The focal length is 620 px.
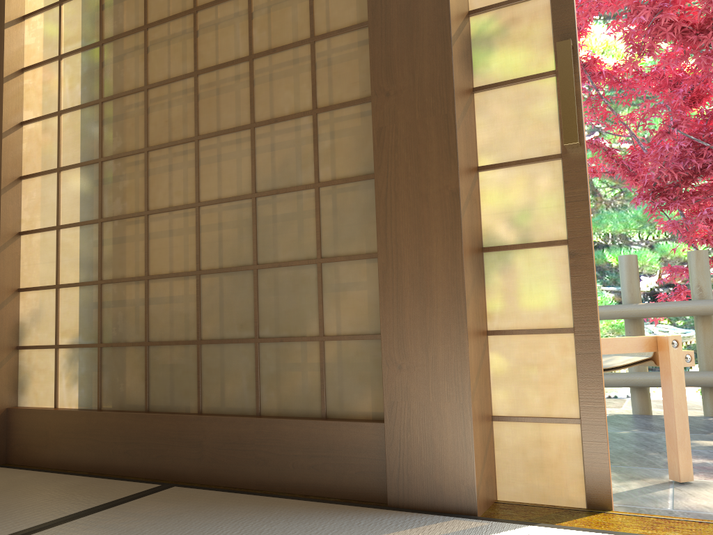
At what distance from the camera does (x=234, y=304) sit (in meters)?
2.15

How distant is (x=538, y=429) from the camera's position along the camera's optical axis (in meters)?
1.76

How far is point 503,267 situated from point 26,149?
218 centimetres

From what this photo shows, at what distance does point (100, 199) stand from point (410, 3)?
1463 mm

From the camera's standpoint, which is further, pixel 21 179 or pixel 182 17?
pixel 21 179

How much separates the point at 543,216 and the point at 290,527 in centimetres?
110

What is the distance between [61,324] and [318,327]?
4.06 ft

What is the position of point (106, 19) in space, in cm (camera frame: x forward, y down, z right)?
(257, -103, -104)

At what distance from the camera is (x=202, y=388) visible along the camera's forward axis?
2.19 m

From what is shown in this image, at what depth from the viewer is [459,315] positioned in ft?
5.51

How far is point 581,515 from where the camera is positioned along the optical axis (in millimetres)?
1617

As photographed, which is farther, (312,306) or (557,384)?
(312,306)

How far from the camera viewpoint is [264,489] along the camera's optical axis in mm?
1984

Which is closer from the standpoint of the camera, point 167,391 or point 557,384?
point 557,384

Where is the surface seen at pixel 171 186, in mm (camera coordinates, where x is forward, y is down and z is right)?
(2330, -306, -697)

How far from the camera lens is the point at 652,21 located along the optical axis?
12.5ft

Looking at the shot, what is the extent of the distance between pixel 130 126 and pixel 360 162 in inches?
41.7

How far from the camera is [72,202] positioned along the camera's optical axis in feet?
8.47

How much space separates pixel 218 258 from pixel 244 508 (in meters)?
0.86

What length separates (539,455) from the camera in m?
1.75

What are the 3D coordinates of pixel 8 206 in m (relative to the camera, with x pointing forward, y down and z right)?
(2.69, -0.27, -1.51)

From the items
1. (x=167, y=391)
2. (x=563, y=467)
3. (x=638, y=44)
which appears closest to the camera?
(x=563, y=467)

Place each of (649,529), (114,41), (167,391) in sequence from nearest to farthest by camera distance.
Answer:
1. (649,529)
2. (167,391)
3. (114,41)
